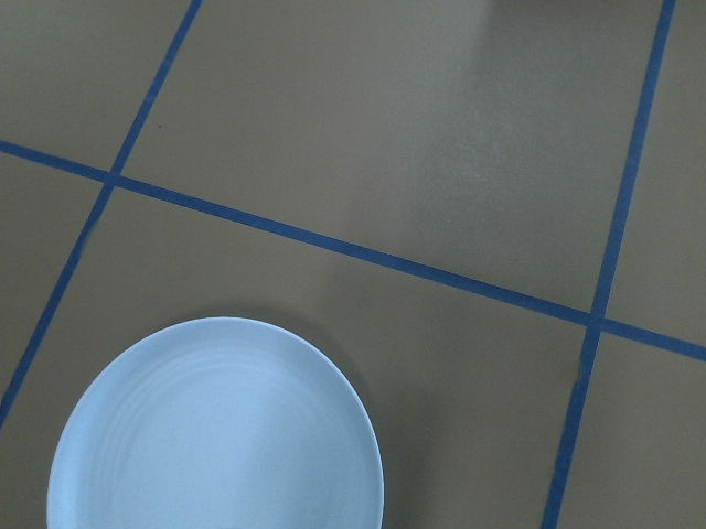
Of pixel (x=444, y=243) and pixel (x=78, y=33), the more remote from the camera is pixel (x=78, y=33).
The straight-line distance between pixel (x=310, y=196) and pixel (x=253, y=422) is 0.179 m.
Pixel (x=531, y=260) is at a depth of 0.386 m.
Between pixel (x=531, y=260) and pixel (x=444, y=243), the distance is 0.066 m.
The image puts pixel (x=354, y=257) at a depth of 0.398 m.
